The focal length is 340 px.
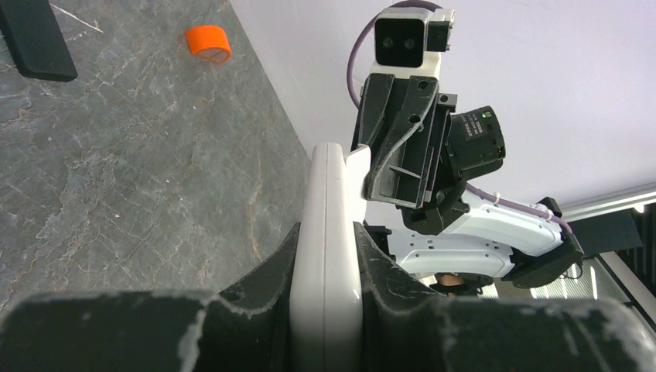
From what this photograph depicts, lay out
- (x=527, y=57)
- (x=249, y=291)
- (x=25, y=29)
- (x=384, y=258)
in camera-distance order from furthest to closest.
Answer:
(x=527, y=57)
(x=25, y=29)
(x=384, y=258)
(x=249, y=291)

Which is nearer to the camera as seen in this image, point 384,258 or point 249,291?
point 249,291

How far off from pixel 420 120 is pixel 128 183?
263mm

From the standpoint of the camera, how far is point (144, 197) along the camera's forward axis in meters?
0.317

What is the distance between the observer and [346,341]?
0.069 m

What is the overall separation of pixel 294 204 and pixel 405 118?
402 millimetres

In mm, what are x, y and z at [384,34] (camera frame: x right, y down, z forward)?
(42, -126, 276)

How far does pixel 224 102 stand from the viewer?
1.635ft

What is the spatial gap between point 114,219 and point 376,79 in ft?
0.815

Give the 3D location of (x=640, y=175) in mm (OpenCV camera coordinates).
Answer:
(670, -25, 723)

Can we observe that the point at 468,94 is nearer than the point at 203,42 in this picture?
No

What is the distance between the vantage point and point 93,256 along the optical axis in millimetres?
256

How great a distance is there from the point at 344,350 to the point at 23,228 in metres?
0.258

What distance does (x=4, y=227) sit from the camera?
21.2 centimetres

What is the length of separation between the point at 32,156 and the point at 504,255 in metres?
0.550

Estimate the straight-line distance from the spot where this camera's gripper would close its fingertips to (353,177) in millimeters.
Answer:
50

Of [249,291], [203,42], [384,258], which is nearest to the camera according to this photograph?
[249,291]

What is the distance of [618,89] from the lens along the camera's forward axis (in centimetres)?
64.3

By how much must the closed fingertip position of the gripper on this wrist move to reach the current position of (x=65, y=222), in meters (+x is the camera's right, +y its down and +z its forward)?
(-0.197, 0.008, 0.096)

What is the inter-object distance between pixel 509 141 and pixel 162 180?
677mm

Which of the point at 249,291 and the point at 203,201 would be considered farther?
the point at 203,201

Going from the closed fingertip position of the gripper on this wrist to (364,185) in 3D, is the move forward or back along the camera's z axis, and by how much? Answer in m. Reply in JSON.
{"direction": "forward", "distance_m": 0.056}

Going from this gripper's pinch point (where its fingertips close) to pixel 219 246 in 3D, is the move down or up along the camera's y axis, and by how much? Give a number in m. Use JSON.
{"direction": "down", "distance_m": 0.051}

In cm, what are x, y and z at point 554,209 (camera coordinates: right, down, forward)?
(32.2, 3.3, 48.3)

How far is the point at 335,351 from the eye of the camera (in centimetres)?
7.0

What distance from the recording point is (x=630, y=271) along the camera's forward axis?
400.6 centimetres

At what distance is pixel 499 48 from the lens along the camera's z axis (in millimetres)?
633
